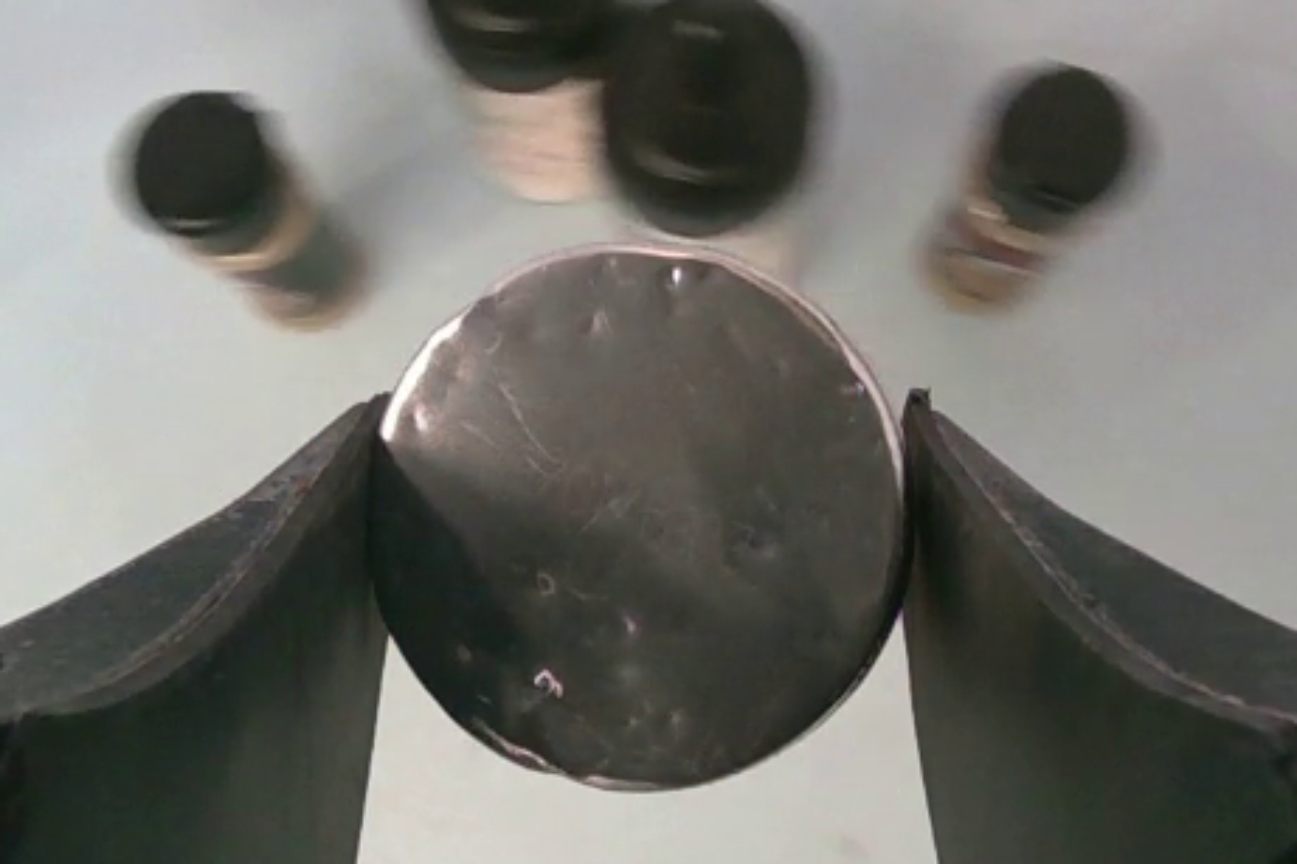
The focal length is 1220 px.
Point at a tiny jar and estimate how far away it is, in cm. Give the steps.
Location: (1053, 150)
Endpoints: (972, 165), (1083, 218)
Size in the image = √((1083 - 972)² + (218 - 165)²) = 123 px
True size ≈ 3.2 cm
Depth = focal length × true size / size in the image = 1220 × 3.2 / 123 = 31.7 cm
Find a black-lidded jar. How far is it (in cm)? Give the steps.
Location: (218, 192)
Endpoints: (200, 257), (292, 166)
Size in the image = √((292 - 200)² + (257 - 166)²) = 129 px
True size ≈ 3.4 cm
Depth = focal length × true size / size in the image = 1220 × 3.4 / 129 = 32.2 cm
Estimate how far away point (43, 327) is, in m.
0.409
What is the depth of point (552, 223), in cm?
41.5
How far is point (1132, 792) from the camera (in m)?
0.075
